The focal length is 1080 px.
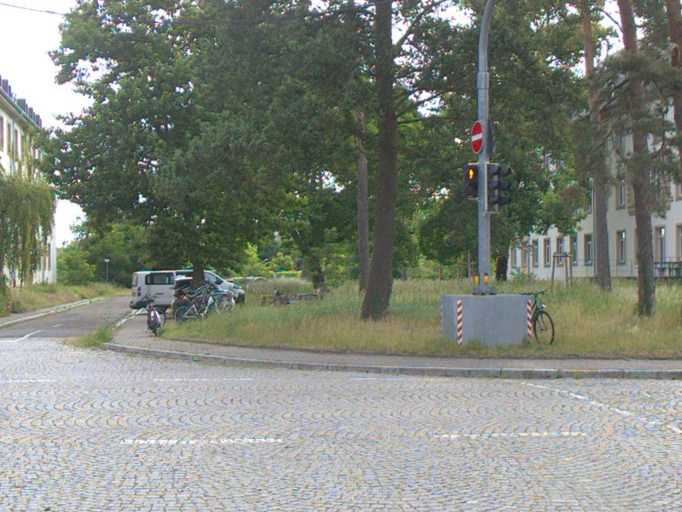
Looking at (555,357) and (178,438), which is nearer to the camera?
(178,438)

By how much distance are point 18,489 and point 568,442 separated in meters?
4.99

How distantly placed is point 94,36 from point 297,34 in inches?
592

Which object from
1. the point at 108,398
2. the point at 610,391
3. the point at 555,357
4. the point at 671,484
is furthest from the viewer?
the point at 555,357

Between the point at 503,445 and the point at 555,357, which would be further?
the point at 555,357

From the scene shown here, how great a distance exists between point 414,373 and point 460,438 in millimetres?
8047

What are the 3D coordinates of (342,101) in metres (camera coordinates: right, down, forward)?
(0.02, -3.19, 23.67)

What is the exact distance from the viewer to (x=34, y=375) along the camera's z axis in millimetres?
16890

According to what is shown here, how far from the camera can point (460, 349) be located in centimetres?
2020

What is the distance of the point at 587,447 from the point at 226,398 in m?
5.21

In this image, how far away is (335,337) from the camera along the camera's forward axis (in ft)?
72.7

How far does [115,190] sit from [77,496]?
32.2m

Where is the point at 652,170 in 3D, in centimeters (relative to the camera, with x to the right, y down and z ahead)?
(629, -164, 2220)

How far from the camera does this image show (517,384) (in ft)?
49.8

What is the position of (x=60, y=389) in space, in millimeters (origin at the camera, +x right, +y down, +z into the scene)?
(-3831, 1737, 14634)

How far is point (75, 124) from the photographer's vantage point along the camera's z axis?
39945mm

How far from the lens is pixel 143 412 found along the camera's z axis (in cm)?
1208

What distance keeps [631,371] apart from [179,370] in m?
7.41

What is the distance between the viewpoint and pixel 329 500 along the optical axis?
294 inches

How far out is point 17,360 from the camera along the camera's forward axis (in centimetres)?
2025

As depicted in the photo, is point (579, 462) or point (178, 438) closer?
point (579, 462)

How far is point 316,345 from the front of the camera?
21.8 m

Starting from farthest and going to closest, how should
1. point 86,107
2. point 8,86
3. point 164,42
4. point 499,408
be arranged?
1. point 8,86
2. point 86,107
3. point 164,42
4. point 499,408
